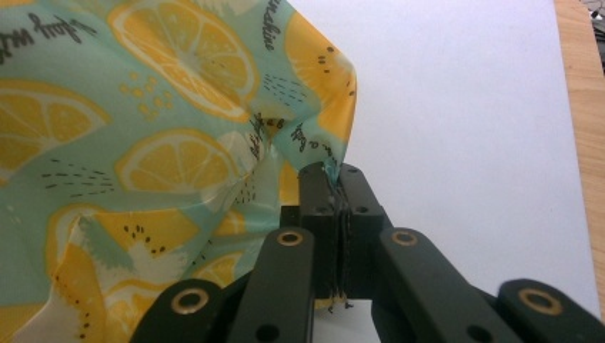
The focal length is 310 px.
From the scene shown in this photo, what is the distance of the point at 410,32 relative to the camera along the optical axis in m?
0.23

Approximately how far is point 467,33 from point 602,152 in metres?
0.12

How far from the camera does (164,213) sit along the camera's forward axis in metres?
0.11

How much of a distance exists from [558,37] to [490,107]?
0.11 m

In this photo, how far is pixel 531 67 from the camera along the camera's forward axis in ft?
0.70

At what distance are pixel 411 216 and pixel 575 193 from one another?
90 millimetres

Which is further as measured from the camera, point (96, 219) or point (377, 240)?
point (96, 219)

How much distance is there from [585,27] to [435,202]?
0.24 m

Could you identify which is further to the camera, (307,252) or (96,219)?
(96,219)

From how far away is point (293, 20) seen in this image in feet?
0.38

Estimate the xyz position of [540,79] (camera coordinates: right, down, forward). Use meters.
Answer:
(0.161, -0.062, 0.207)

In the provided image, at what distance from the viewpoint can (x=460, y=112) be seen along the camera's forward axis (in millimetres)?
190

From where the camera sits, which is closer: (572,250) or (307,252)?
(307,252)

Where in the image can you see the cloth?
[143, 143]

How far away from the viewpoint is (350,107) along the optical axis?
11.2 centimetres

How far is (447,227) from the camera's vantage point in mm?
149

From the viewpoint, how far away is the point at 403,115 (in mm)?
188

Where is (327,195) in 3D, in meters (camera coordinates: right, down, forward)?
(0.008, 0.007, 0.090)
